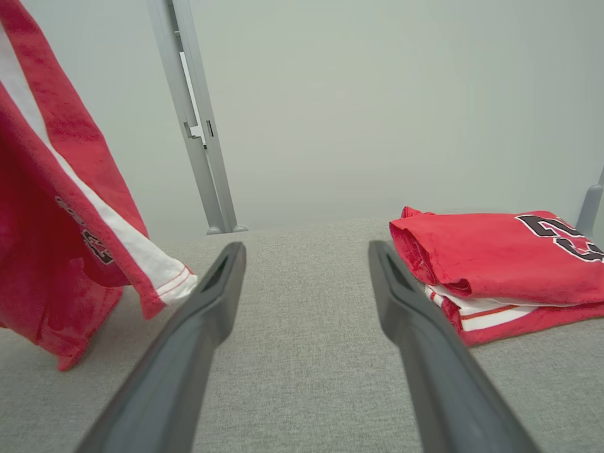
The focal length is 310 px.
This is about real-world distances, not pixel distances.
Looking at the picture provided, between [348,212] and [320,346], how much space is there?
1.826 ft

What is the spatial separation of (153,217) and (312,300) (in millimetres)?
630

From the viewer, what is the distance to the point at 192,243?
45.7cm

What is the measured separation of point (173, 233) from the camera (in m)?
0.814

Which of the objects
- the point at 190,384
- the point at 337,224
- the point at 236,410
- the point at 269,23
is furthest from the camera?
the point at 269,23

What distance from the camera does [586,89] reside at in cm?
67.3

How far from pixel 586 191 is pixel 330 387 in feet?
3.035

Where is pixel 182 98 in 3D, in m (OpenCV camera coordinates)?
(-0.262, -0.280, 0.669)

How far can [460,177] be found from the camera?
76.0 cm

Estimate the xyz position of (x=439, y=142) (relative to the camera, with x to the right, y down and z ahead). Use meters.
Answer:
(0.318, -0.194, 0.719)

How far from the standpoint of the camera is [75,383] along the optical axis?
0.808 feet

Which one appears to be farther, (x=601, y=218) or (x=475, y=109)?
(x=601, y=218)

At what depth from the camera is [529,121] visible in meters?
0.702

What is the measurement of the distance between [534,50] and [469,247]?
59.6cm

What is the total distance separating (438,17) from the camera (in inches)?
23.86

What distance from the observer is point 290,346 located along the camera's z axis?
0.858 feet

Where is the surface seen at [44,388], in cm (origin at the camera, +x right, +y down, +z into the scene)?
(-21.3, 13.4, 24.4)

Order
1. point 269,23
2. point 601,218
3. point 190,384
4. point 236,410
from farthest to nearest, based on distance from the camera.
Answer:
point 601,218 > point 269,23 > point 236,410 > point 190,384

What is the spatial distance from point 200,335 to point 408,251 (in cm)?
31.5

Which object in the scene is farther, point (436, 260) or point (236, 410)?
point (436, 260)

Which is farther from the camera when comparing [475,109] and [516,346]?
[475,109]

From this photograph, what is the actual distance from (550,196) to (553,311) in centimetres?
69.1

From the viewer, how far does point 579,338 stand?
24.8 centimetres
